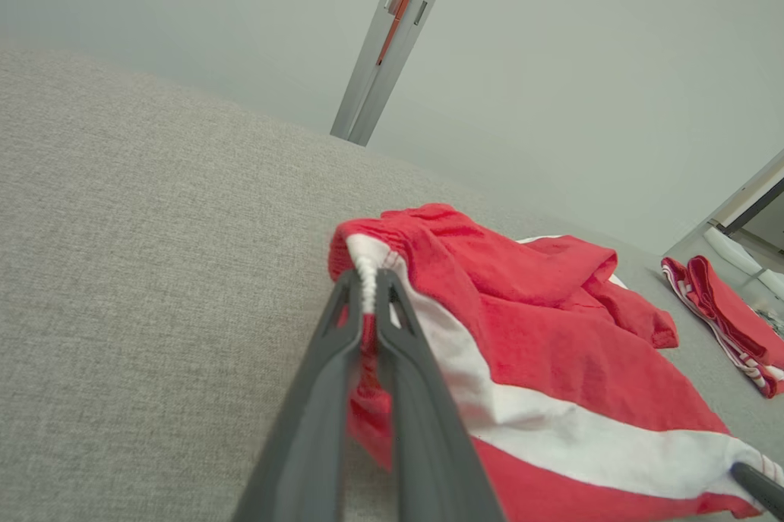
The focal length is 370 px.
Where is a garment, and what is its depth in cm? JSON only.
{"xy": [608, 450], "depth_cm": 18.9}
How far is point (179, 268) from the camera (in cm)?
18.4
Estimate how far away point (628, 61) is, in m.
0.66
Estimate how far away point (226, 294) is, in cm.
18.3
